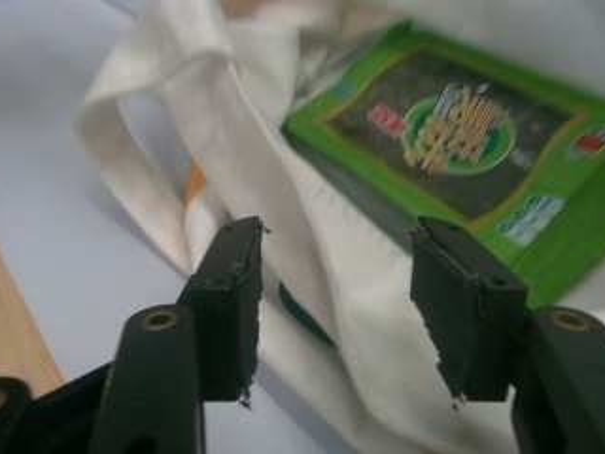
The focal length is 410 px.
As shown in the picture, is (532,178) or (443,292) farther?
(532,178)

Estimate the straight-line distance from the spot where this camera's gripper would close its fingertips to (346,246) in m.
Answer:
0.056

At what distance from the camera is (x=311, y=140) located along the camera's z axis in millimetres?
192

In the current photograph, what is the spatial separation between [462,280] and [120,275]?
0.169 m

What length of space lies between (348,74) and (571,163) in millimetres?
112

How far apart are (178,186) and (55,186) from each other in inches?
3.04

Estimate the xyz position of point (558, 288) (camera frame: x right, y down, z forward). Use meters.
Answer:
(0.096, 0.023, 0.153)

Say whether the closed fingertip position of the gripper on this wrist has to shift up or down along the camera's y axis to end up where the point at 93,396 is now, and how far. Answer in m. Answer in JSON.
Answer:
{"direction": "down", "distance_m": 0.018}

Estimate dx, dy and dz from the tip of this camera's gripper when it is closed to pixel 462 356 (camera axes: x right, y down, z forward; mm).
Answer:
(22, 16, -34)

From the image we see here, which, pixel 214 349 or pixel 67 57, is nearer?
pixel 214 349

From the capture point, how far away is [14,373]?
0.588 ft

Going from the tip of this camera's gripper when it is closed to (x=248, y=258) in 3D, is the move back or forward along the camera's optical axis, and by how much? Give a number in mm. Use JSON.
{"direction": "back", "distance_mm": 23}

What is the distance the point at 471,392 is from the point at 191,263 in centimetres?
12.3

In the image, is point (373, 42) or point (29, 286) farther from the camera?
point (373, 42)

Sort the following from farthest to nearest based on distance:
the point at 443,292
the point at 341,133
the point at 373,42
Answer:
the point at 373,42 > the point at 341,133 > the point at 443,292

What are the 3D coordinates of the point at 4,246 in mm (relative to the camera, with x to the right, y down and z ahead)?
(-158, 11, 216)

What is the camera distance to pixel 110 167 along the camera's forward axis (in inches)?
7.94

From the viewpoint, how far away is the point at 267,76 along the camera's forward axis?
202mm

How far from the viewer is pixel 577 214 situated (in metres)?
0.157

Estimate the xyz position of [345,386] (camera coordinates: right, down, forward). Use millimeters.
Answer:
(15, 57, 146)

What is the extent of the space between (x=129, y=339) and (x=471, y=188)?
0.146 metres

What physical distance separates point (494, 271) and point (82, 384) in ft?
0.245

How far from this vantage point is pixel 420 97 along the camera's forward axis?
0.201 meters

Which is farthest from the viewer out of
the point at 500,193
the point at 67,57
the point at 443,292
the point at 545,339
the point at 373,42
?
the point at 67,57

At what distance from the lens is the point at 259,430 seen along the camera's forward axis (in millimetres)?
151

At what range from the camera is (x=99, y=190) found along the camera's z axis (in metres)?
0.229

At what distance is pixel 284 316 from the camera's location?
0.163 m
